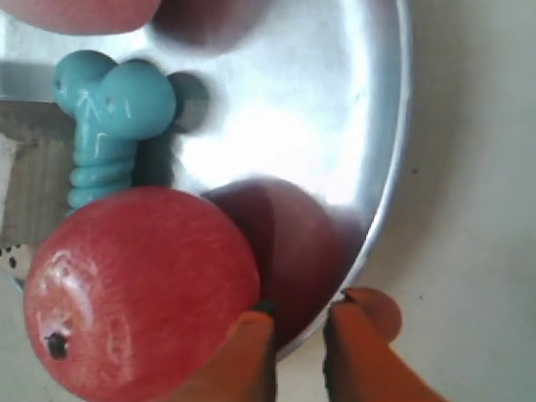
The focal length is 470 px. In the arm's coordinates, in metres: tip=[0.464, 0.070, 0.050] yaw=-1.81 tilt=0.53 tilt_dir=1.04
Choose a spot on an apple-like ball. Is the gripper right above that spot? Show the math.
Apple-like ball: pixel (134, 288)
Spot straight below the gripper: (389, 264)
Gap right in the image ≈ -0.058 m
Gap up in the image ≈ 0.001 m
Image right, in the arm's axes = (cos(yaw), sin(yaw)) = (cos(-1.81), sin(-1.81)) = (-0.237, -0.972)
Image up, in the arm's axes = (-sin(yaw), cos(yaw)) = (0.972, -0.237)
Move = gap right * image right + gap up * image up = -0.058 * (-0.237, -0.972) + 0.001 * (0.972, -0.237) = (0.015, 0.056) m
New position = tip + move = (0.464, 0.070) + (0.015, 0.056) = (0.479, 0.126) m
Length of the move = sqrt(0.015^2 + 0.056^2) = 0.058 m
Lined up (within 0.02 m)? 0.058 >= 0.02, so no
